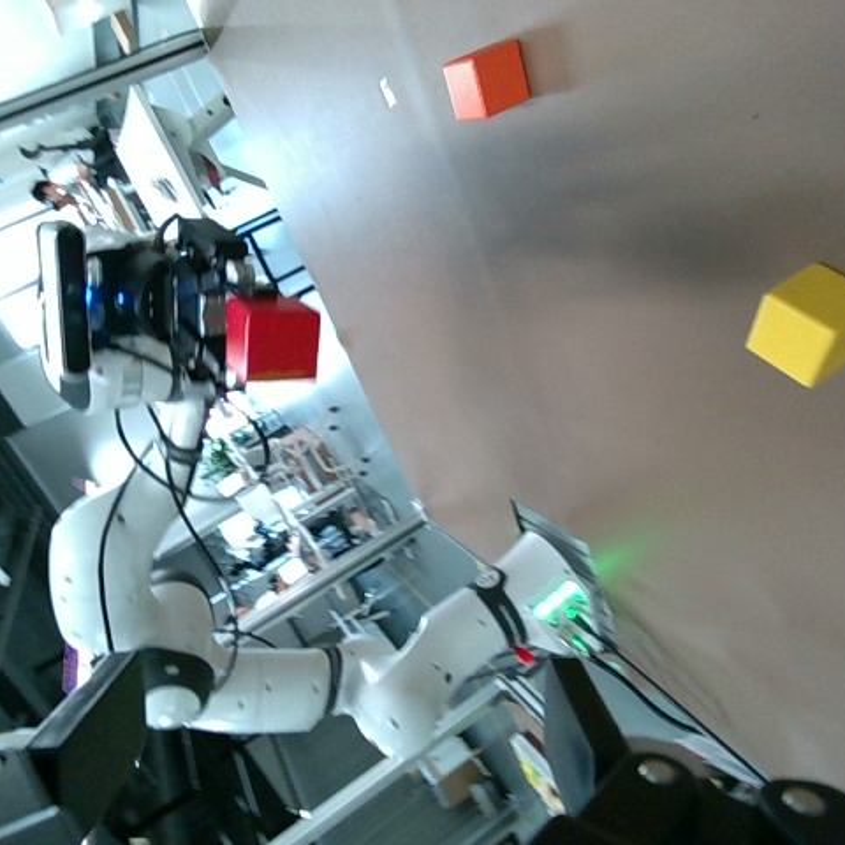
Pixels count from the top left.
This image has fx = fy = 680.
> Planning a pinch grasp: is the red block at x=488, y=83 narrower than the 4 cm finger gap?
no
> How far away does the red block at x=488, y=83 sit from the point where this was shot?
~57.6 cm
